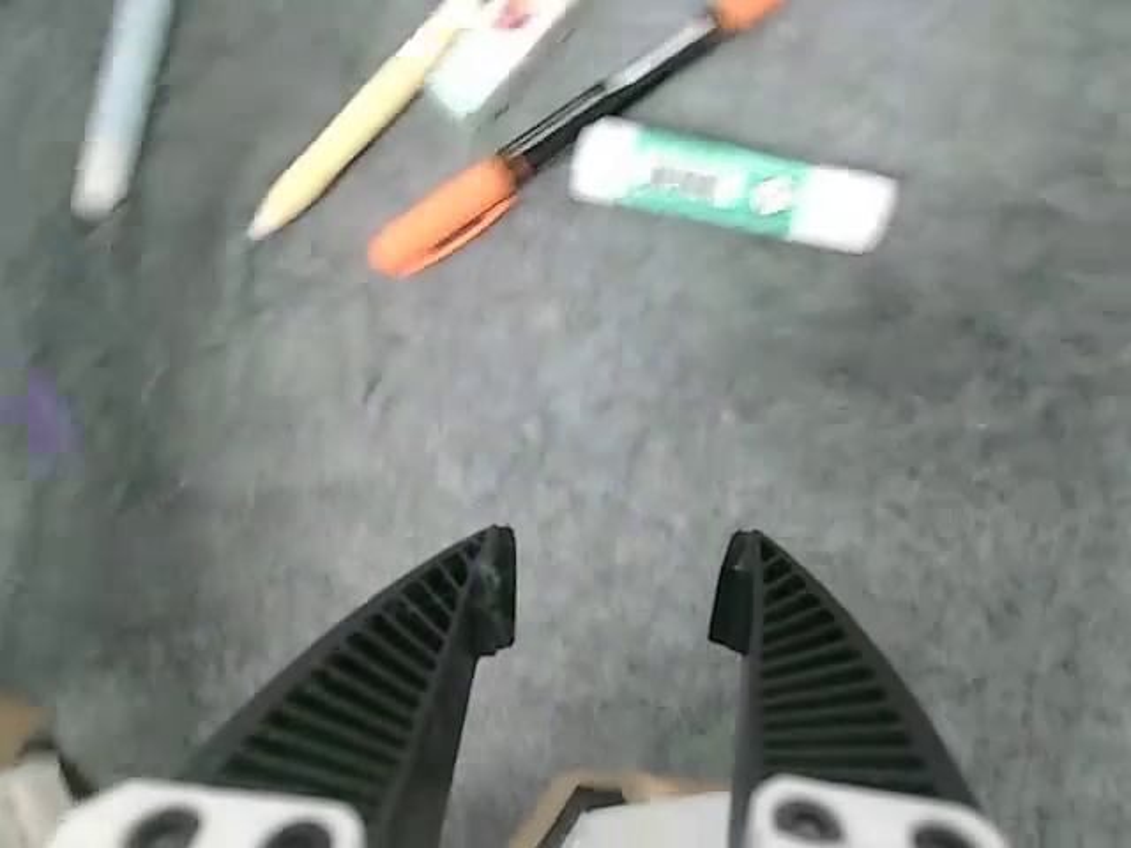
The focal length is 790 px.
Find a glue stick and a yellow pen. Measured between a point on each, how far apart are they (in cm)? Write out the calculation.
Glue stick: at (633, 166), depth ≈ 21.1 cm
Yellow pen: at (402, 75), depth ≈ 22.7 cm
Difference across the image ≈ 7.2 cm
Depth difference = 22.7 − 21.1 = 1.6 cm
Total distance = √(difference across the image² + depth difference²) = √(7.2² + 1.6²) = 7.4 cm
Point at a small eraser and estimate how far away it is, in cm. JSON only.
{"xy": [485, 71], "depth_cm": 21.7}
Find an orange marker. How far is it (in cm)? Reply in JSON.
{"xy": [469, 202], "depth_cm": 22.3}
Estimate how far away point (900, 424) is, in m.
0.223
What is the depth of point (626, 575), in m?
0.232
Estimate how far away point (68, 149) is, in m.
0.245
